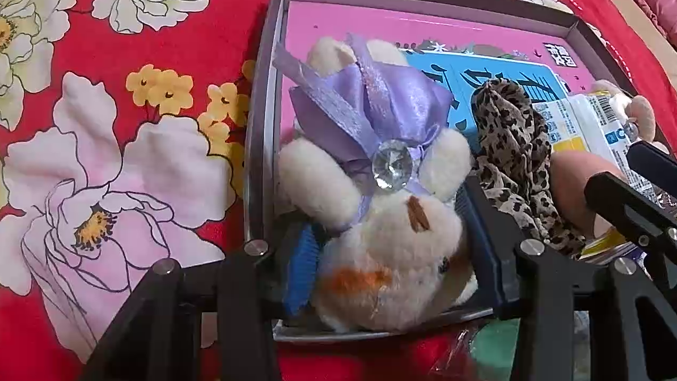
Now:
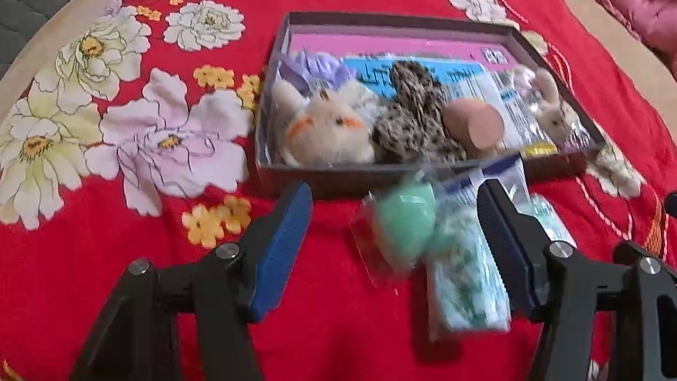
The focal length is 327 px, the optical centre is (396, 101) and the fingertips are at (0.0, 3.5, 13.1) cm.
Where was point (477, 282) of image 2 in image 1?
out of view
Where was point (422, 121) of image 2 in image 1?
[531, 198]
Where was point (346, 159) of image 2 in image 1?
[440, 310]
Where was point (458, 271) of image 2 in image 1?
out of view
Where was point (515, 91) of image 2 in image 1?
[622, 130]
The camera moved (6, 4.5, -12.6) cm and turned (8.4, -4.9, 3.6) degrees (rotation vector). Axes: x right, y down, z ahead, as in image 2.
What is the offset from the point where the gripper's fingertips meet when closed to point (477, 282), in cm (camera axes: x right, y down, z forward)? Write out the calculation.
Match in image 1: out of view, so can't triangulate
Estimated depth ~ 15.3 cm
Right of the camera ~ 4.4 cm
Down from the camera ~ 9.8 cm
From the fingertips = (right, down, depth) - fingertips = (4.4, 9.8, 15.3) - (0.0, 3.5, 13.1) = (4.4, 6.3, 2.2) cm
Between the fingers? no
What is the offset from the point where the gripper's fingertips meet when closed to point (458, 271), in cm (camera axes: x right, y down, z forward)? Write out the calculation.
Match in image 1: out of view, so can't triangulate
Estimated depth ~ 16.4 cm
Right of the camera ~ 3.5 cm
Down from the camera ~ 9.6 cm
From the fingertips = (right, down, depth) - fingertips = (3.5, 9.6, 16.4) - (0.0, 3.5, 13.1) = (3.5, 6.1, 3.3) cm
Between the fingers? no
